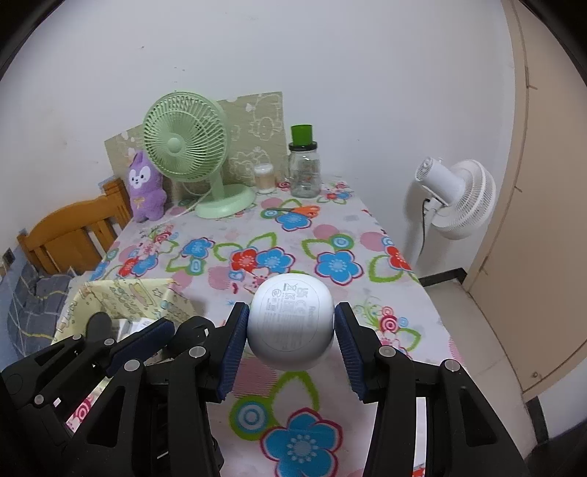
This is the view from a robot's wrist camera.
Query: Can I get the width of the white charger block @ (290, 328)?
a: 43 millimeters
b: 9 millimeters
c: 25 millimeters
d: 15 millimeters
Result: a
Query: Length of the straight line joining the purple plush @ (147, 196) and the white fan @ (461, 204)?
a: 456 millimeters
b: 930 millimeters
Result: b
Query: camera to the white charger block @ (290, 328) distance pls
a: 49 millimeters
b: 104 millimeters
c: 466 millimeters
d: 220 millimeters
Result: b
